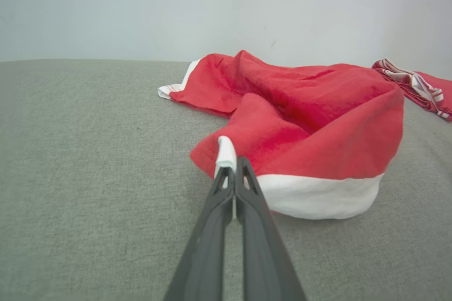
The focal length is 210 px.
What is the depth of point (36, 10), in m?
0.380
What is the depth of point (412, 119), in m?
0.326
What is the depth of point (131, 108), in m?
0.228
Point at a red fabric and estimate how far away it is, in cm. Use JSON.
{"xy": [287, 105], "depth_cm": 20.4}
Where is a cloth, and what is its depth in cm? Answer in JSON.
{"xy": [415, 82], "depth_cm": 35.7}
